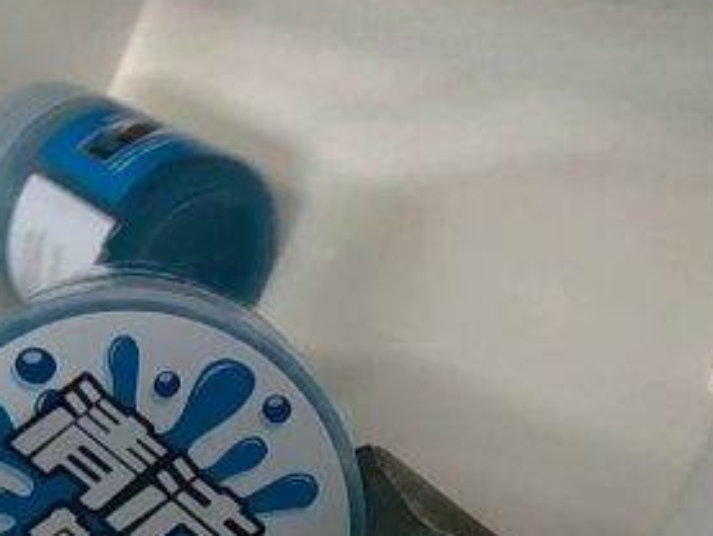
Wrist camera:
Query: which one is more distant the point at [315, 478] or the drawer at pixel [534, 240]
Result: drawer at pixel [534, 240]
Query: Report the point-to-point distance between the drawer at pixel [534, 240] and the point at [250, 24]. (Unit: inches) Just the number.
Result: 4.6
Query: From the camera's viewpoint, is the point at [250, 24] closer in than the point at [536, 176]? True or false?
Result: False.
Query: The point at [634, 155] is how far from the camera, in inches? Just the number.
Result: 9.7
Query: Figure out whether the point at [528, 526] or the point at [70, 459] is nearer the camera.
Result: point at [70, 459]
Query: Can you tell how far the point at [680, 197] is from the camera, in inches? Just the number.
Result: 9.4
